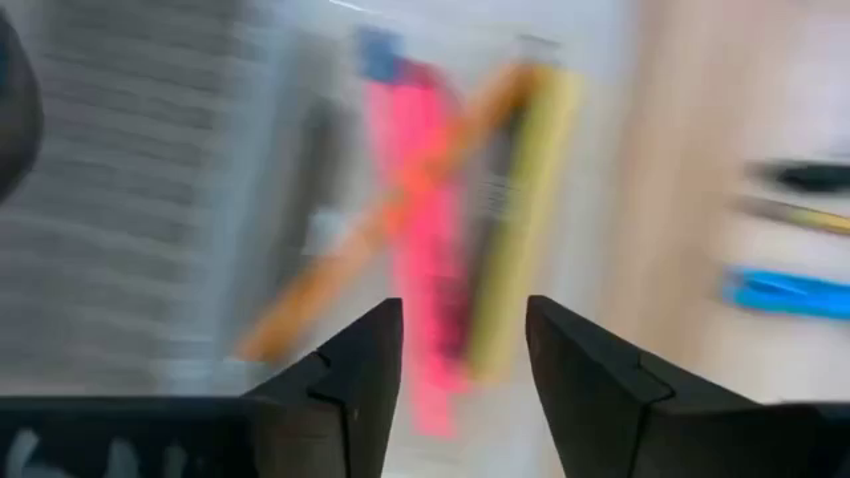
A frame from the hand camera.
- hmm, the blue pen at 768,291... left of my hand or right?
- Right.
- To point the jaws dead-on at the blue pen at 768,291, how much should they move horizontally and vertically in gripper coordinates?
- 0.132 metres right / 0.024 metres down.
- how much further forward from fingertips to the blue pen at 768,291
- ~0.065 metres.
